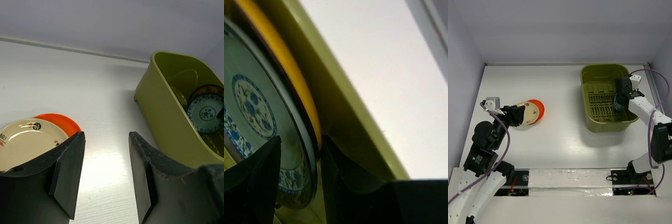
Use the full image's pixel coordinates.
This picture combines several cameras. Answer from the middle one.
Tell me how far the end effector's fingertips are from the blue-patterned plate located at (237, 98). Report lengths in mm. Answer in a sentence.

The Euclidean distance from the gripper fingertips to the blue-patterned plate located at (237, 98) is 66 millimetres.

